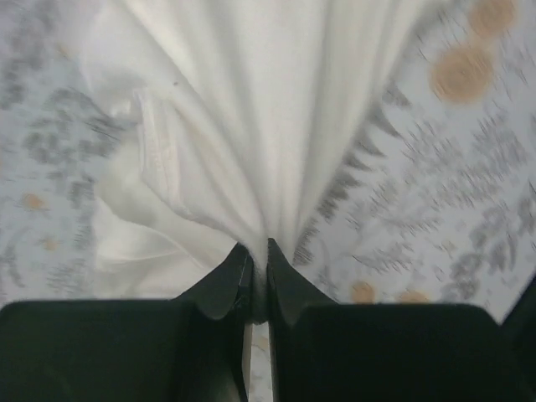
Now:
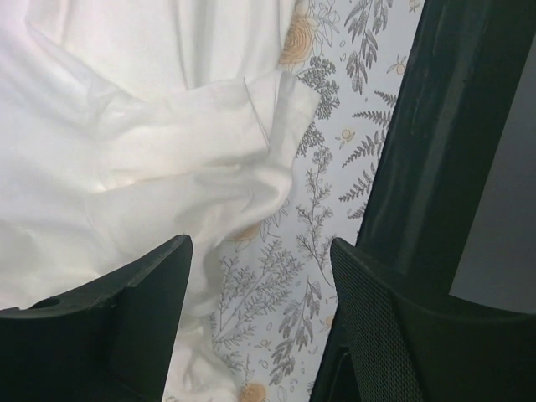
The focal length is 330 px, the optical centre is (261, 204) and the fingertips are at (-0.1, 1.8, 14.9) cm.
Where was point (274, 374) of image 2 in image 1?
[446, 292]
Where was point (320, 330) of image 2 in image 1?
[526, 256]
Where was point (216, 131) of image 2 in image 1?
out of view
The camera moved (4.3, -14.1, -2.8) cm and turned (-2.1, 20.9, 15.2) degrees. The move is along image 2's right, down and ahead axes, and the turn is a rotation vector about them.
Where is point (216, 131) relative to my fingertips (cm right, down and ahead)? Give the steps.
In image 1: out of view, so can't triangulate
Depth ≈ 21.7 cm
Right of the camera = (x - centre x) · depth / focal length = (216 - 261) · 21.7 / 330 = -3.0 cm
Down from the camera = (y - centre y) · depth / focal length = (131 - 204) · 21.7 / 330 = -4.8 cm
From the fingertips = (right, down, depth) - fingertips = (-3.0, -4.8, 21.7) - (-0.1, 1.8, 14.9) = (-2.9, -6.6, 6.8) cm
If I closed now, would that point be between the fingertips? no
